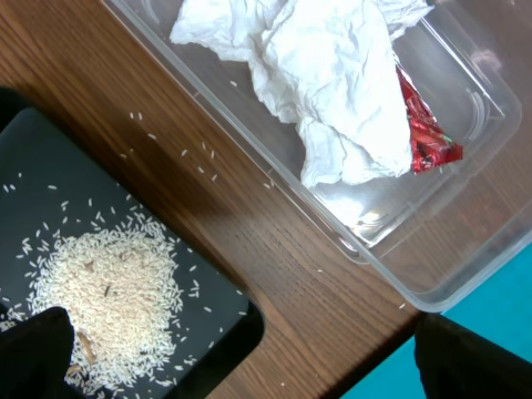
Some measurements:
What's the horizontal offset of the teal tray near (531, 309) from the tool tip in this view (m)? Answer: right 0.261m
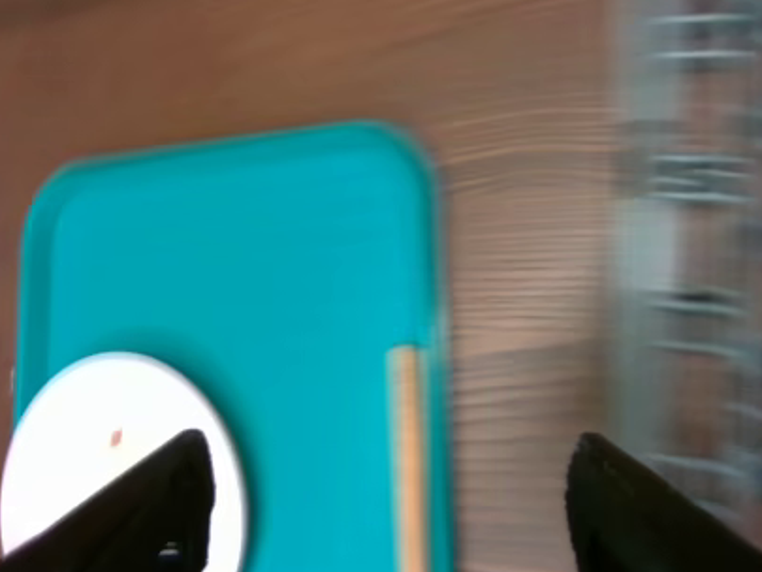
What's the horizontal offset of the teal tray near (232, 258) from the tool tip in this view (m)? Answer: left 0.101m
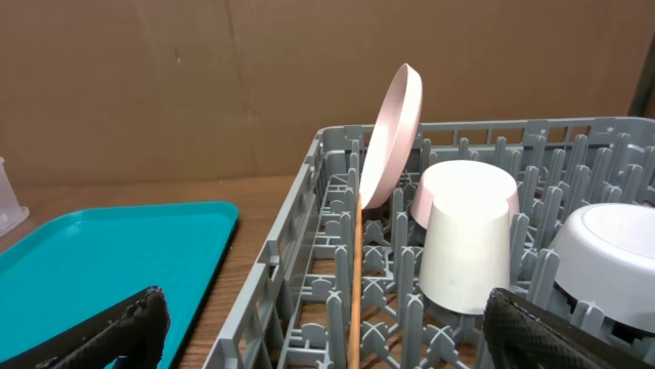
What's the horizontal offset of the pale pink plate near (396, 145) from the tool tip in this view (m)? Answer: right 0.070m
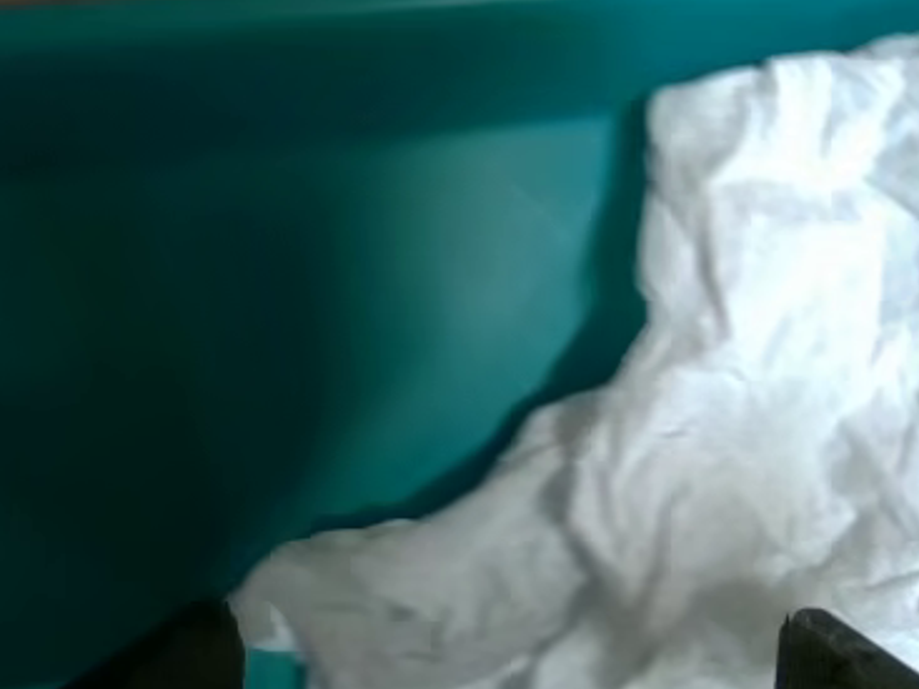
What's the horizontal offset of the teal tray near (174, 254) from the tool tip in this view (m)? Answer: left 0.040m
